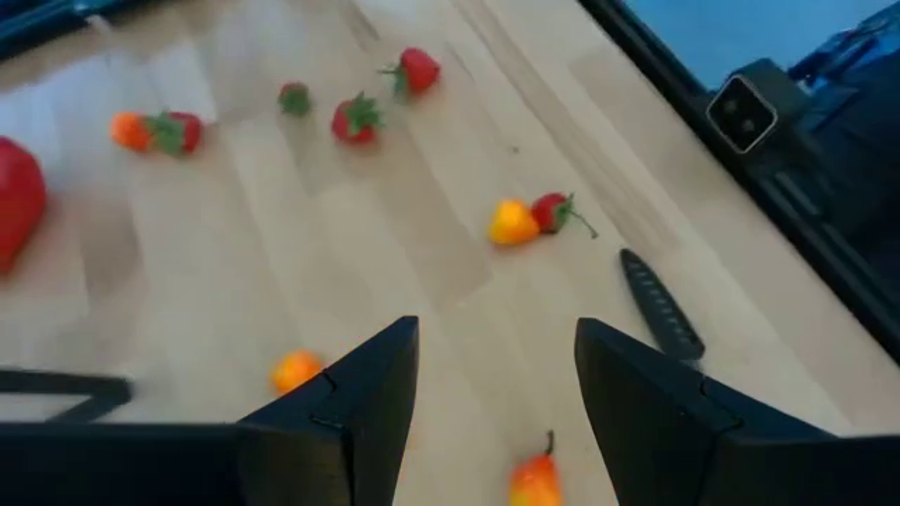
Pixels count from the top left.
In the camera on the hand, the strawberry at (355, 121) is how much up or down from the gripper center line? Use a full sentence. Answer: According to the wrist camera, the strawberry at (355, 121) sits relative to the claw's center line at 1.4 inches up.
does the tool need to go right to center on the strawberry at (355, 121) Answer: no
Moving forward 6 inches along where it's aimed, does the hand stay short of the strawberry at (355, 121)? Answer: yes
